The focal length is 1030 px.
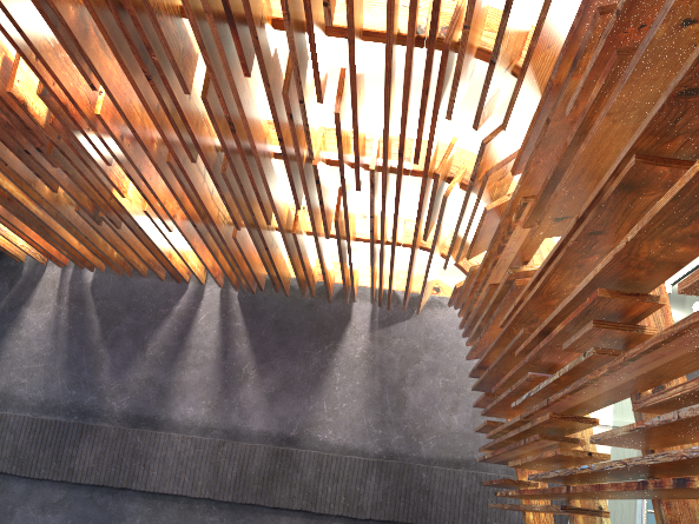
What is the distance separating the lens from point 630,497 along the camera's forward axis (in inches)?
142

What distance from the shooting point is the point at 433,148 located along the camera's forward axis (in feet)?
15.1

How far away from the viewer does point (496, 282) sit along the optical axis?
5.76 metres

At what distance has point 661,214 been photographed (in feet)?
7.89

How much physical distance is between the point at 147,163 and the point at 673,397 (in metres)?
3.80

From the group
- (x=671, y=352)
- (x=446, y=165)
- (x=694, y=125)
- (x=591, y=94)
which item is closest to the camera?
(x=694, y=125)

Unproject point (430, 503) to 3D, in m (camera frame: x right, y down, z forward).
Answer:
(0.64, 1.86, 8.25)

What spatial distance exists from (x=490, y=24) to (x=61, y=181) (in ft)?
10.2

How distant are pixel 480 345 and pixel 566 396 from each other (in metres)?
2.63

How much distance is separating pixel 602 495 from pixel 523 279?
1.17 metres

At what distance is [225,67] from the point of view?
393 centimetres

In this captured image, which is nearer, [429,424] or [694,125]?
[694,125]

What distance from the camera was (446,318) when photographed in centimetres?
858

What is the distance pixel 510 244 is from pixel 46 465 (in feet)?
16.3

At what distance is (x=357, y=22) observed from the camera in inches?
139

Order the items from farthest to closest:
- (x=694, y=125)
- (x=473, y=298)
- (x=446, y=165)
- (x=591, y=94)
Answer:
(x=473, y=298) → (x=446, y=165) → (x=591, y=94) → (x=694, y=125)

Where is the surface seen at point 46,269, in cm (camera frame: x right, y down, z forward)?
(-248, 4, 875)

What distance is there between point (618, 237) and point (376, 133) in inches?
78.6

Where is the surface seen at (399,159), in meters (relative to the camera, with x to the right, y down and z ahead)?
(0.23, -0.47, 4.70)

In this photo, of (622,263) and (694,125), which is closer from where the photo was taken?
(694,125)

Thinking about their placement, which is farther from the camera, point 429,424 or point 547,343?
point 429,424

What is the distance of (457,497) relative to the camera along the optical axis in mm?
8259

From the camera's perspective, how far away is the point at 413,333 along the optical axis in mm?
8566
